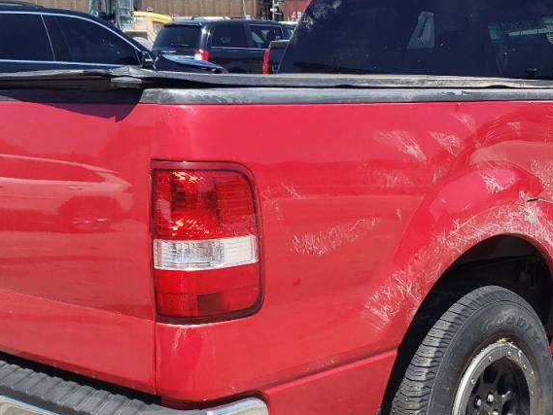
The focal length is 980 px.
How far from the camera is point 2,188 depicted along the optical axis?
2.78 metres

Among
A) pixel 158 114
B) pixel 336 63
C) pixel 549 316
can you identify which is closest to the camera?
pixel 158 114

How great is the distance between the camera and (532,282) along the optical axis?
12.1ft

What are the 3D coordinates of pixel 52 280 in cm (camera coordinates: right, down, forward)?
(-60, 20, 269)

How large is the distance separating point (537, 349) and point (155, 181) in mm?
1639

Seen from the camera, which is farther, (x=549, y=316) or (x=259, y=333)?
(x=549, y=316)

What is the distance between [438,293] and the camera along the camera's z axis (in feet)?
10.4

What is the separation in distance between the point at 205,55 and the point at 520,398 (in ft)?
52.0

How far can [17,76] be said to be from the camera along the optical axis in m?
2.69

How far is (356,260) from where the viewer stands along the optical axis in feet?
8.85

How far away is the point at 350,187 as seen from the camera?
8.73 feet

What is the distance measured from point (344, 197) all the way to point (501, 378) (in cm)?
110

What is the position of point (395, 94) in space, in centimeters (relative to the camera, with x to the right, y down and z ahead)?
(34, -33, 281)

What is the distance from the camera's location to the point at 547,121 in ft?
11.0

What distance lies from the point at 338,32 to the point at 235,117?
2.46 meters

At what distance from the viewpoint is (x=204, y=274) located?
2.39m

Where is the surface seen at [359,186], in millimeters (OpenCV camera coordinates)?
(229, -59, 2684)

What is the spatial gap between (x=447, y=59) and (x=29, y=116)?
2.20m

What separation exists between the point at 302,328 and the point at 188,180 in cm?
53

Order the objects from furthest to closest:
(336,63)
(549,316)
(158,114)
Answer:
(336,63) > (549,316) > (158,114)

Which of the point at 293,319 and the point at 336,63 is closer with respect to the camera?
the point at 293,319

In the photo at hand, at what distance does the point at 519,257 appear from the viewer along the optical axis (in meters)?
3.52

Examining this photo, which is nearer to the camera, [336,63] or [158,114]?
[158,114]
